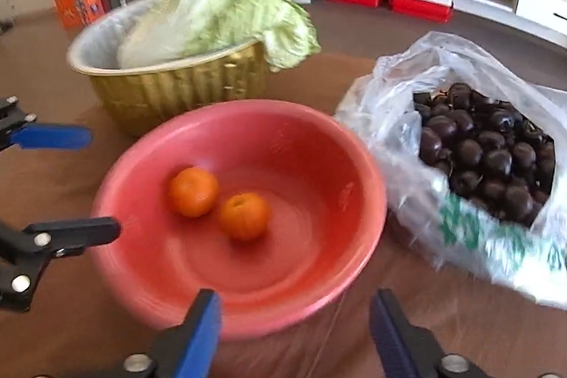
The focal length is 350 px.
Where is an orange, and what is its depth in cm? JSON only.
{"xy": [193, 191], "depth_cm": 25.7}
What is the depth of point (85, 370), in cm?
19.5
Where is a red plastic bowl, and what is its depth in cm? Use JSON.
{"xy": [320, 181], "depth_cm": 26.9}
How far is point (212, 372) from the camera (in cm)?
20.0
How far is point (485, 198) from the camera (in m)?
0.254
